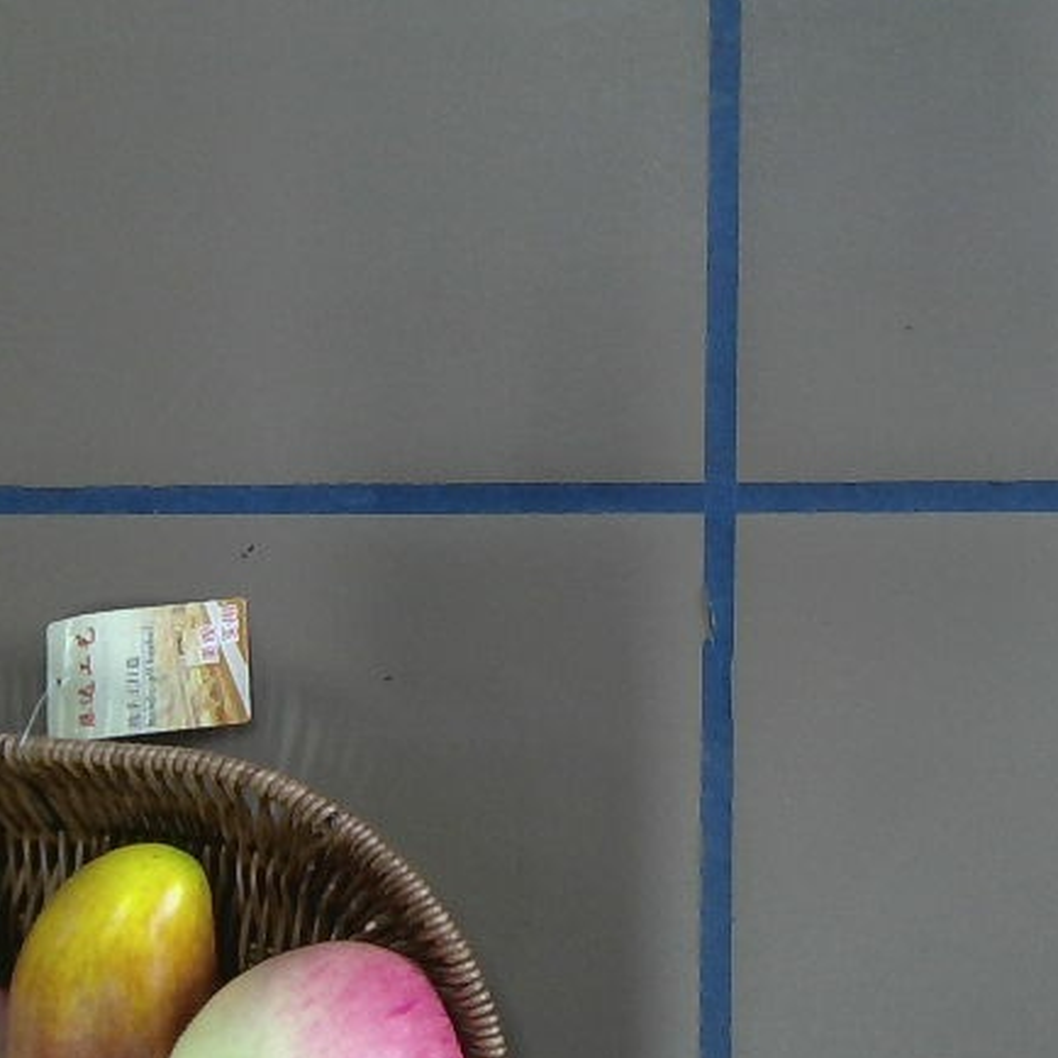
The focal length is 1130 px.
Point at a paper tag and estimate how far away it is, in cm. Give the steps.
Location: (147, 666)
Opposite edges: (47, 681), (249, 660)
Size in the image = √((249 - 47)² + (681 - 660)²) = 203 px
Physical size ≈ 7.0 cm
Distance from the camera = focal length · physical size / size in the image = 1130 · 7.0 / 203 = 39.0 cm
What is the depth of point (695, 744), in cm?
36.4
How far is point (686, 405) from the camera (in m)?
0.368
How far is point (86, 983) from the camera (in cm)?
31.5
